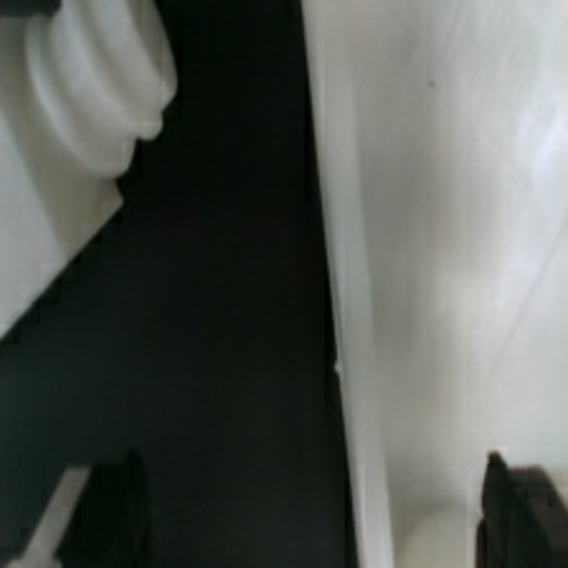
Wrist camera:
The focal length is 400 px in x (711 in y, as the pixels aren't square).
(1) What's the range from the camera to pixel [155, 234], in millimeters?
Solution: About 110 millimeters
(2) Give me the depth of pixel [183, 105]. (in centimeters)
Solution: About 10.4 centimeters
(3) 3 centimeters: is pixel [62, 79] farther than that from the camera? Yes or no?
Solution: Yes
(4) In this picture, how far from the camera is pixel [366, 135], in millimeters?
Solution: About 104 millimeters
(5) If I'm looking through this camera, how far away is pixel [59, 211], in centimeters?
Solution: About 8.2 centimeters
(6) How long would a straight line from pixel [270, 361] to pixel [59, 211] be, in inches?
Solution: About 2.3 inches
